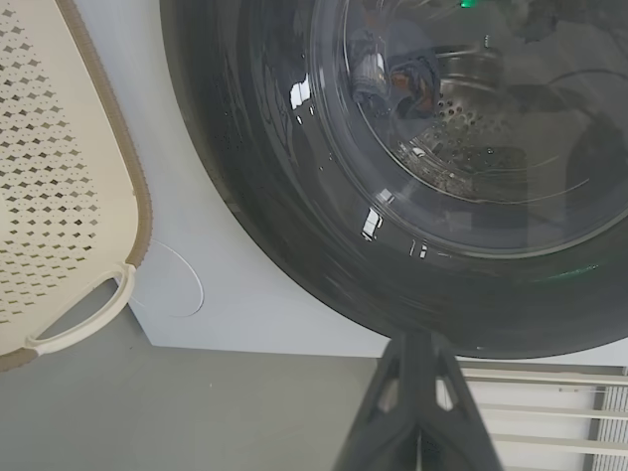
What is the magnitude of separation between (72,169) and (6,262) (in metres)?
0.10

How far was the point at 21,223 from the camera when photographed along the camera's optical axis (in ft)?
1.59

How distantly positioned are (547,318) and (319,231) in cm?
20.3

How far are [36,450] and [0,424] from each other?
49 mm

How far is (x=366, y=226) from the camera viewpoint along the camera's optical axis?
15.88 inches

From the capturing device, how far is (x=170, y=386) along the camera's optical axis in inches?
26.89

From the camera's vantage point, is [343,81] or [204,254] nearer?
[343,81]

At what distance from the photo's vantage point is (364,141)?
414 millimetres

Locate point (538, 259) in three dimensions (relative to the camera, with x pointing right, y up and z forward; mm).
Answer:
(184, -20, 370)

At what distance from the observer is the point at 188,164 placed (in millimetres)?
455

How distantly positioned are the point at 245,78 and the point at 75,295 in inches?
8.70

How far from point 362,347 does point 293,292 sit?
93 mm

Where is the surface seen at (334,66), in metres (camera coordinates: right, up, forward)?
(0.018, 0.133, 0.391)

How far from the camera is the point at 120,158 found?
449 mm

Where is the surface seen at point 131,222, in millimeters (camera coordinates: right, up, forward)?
(-154, 10, 466)

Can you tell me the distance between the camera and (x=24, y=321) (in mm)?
399

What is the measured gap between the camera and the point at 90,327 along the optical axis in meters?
0.40

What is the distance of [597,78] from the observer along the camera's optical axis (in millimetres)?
327

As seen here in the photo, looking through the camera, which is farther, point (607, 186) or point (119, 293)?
point (119, 293)

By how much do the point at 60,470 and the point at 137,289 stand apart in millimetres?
190

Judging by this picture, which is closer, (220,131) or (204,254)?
(220,131)
